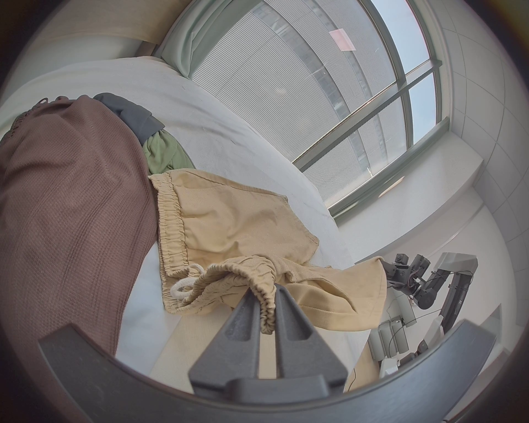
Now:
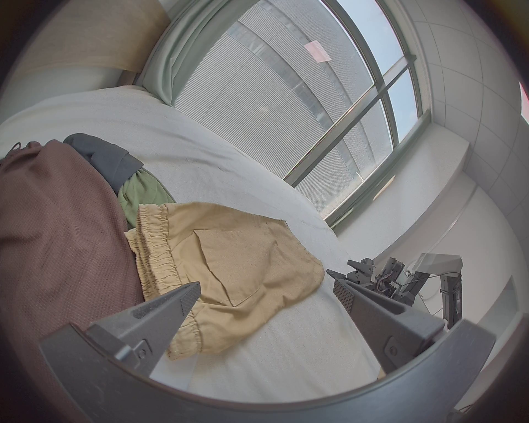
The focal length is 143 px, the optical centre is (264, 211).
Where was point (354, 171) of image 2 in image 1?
[365, 165]
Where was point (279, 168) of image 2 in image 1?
[289, 151]
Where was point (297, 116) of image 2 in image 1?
[314, 101]
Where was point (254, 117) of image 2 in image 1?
[270, 97]
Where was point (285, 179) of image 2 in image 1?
[294, 163]
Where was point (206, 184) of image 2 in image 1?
[219, 153]
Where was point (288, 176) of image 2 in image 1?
[298, 160]
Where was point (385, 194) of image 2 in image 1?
[391, 193]
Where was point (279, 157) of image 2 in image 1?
[291, 141]
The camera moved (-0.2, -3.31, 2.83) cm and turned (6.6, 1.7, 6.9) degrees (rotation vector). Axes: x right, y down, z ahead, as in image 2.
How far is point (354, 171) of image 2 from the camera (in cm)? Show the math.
In image 1: (365, 165)
Lens distortion: too large to triangulate
Depth by eye ≈ 170.0 cm
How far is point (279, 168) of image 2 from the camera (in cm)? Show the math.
In image 1: (289, 151)
Lens distortion: small
Corrected for the turn = (289, 151) rotated by (-6.6, -1.7, -6.9) degrees = (278, 168)
Parallax in x = 278 − 279 = -1 px, too small to triangulate
Depth by eye ≈ 146.8 cm
